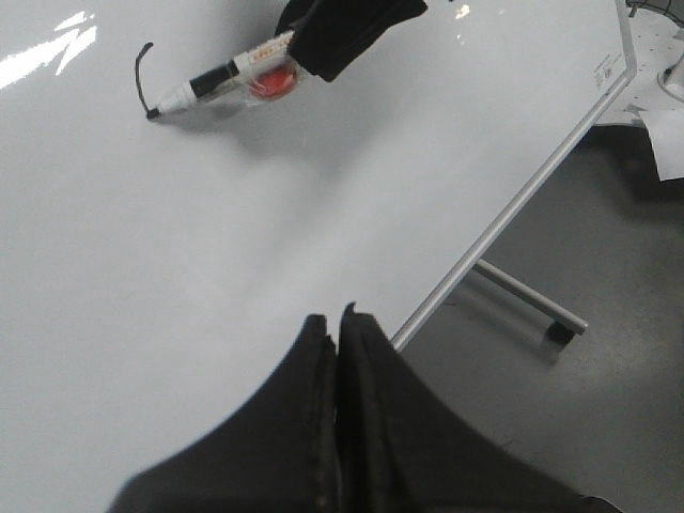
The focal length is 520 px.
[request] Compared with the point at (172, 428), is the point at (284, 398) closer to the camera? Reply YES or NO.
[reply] YES
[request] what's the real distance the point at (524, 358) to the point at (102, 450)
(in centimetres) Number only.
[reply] 112.5
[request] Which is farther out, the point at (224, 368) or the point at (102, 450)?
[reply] point at (224, 368)
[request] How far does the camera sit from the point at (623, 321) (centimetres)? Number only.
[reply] 132.5
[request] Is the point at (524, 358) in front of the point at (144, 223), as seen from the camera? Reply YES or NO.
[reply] NO
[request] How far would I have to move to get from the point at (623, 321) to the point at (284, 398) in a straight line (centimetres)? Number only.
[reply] 144.7
